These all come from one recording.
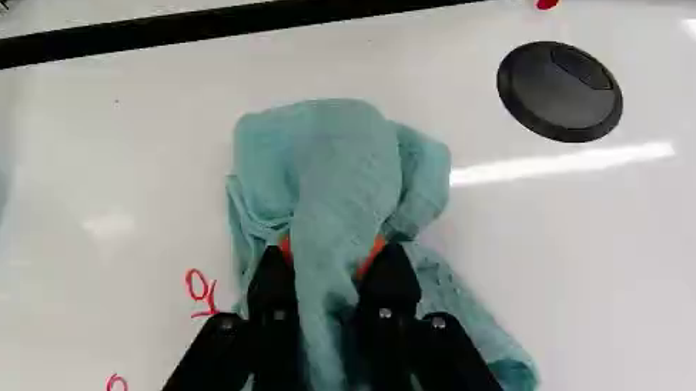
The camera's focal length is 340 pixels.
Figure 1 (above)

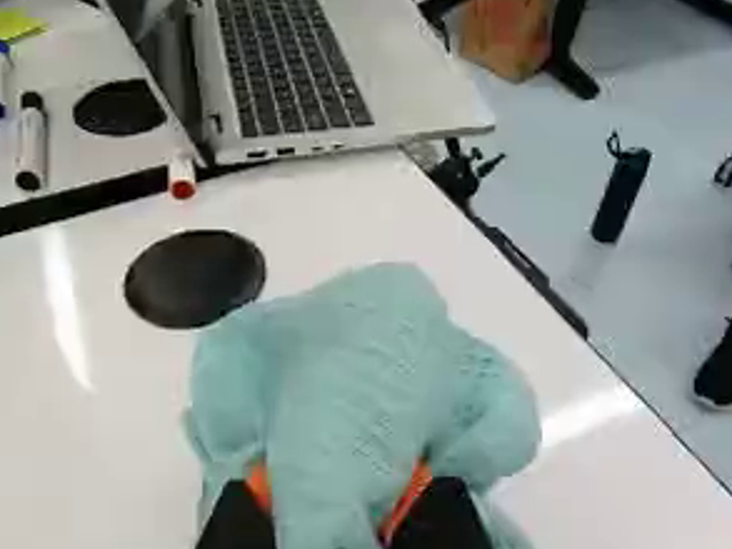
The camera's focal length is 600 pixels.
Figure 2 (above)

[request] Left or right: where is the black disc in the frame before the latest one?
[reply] right
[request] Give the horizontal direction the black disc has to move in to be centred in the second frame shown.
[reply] right
